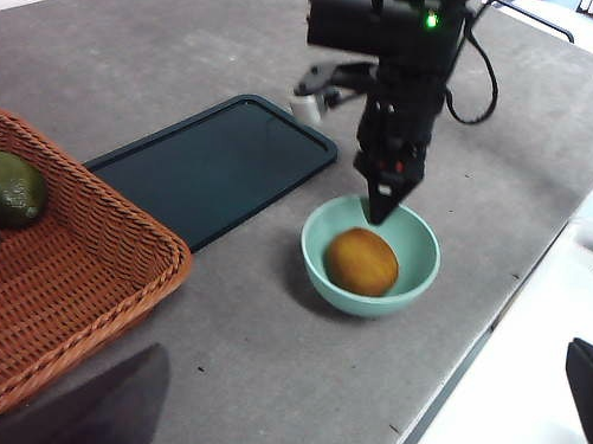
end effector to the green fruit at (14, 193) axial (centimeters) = 32.6
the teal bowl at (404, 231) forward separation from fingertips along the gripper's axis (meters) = 0.370
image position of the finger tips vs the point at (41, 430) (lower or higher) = higher
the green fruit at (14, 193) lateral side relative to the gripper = left
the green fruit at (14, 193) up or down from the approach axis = down
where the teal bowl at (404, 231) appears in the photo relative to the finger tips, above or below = above
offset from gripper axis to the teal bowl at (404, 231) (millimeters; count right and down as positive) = 31, 111
